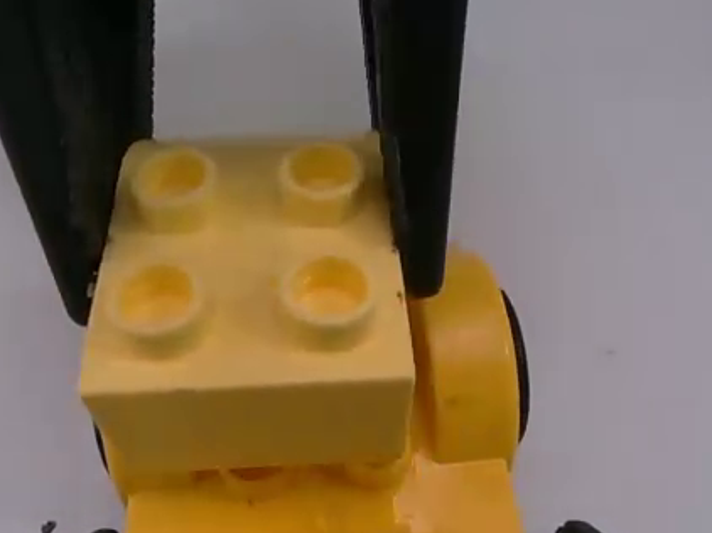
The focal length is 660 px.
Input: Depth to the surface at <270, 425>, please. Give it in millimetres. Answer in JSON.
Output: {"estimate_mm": 65}
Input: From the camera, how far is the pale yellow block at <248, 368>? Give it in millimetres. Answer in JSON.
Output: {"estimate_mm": 61}
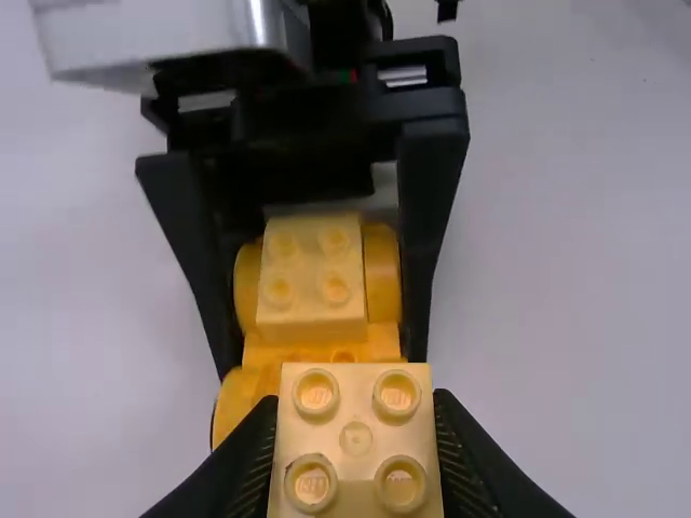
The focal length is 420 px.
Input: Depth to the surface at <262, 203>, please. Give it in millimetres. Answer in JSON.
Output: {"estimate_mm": 186}
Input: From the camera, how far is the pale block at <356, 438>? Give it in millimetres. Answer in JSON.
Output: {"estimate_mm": 81}
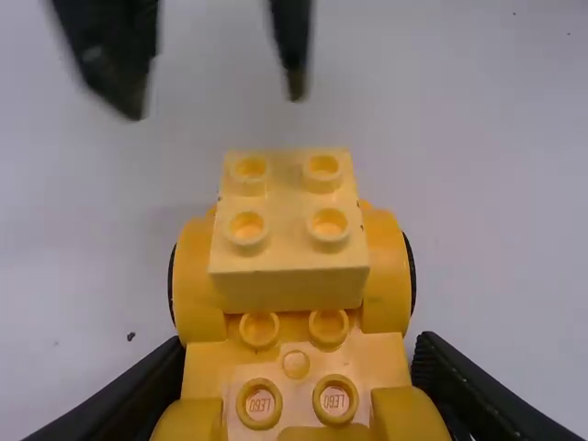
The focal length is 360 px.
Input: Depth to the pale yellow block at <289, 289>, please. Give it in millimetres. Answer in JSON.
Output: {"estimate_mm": 76}
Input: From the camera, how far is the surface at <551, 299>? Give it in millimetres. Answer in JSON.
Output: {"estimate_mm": 112}
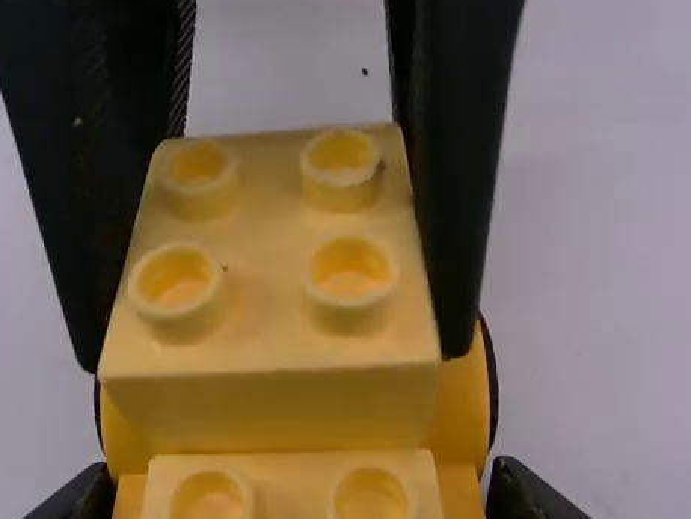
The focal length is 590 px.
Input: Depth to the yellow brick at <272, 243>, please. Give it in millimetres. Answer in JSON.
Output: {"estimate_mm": 65}
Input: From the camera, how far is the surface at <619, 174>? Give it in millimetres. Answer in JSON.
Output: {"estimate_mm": 165}
